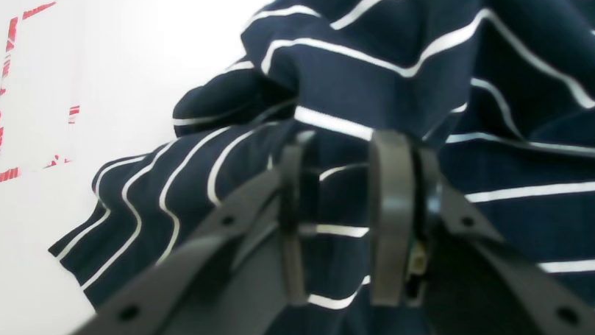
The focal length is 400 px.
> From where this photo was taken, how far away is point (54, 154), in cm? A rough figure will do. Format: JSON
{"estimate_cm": 31}
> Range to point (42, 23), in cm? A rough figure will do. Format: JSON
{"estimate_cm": 37}
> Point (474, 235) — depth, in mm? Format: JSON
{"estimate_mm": 73}
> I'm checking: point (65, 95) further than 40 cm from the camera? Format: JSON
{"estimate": false}
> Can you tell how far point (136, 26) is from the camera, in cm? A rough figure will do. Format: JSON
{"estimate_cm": 31}
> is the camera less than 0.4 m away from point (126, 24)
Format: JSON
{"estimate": true}
